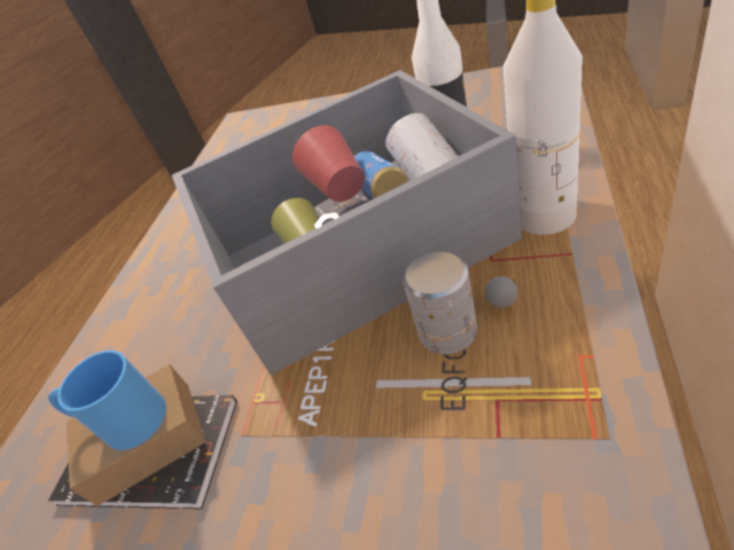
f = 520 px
Between the cup at (328, 163) and the box at (132, 465), the lens is nearest to the box.
Measured from the camera, the closer of the mug at (116, 410) and the can at (418, 146) is the mug.
Judging by eye, the point at (530, 218) is 28.6 inches from the camera.
The point at (561, 69) sits 22.7 inches from the camera.
